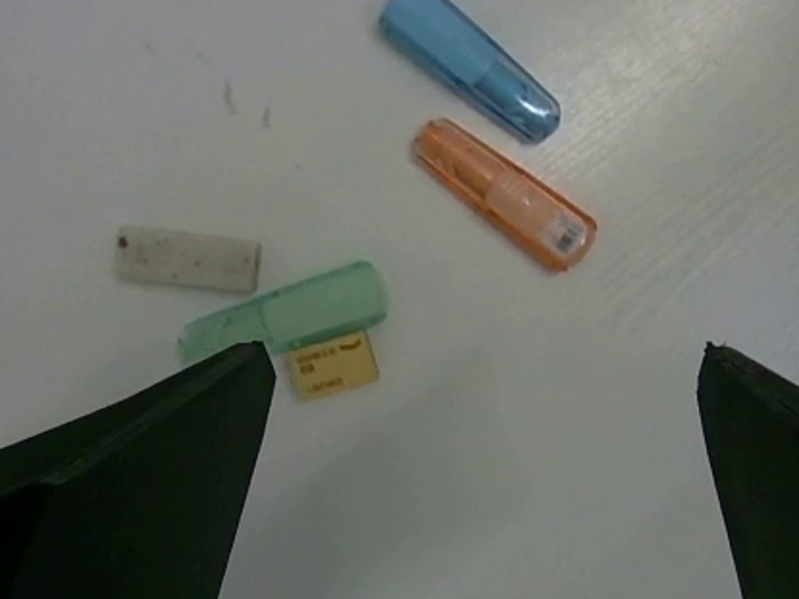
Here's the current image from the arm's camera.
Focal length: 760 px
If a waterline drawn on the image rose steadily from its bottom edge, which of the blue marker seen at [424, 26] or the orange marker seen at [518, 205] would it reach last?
The blue marker.
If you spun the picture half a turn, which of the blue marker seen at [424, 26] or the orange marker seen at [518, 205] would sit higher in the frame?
The orange marker.
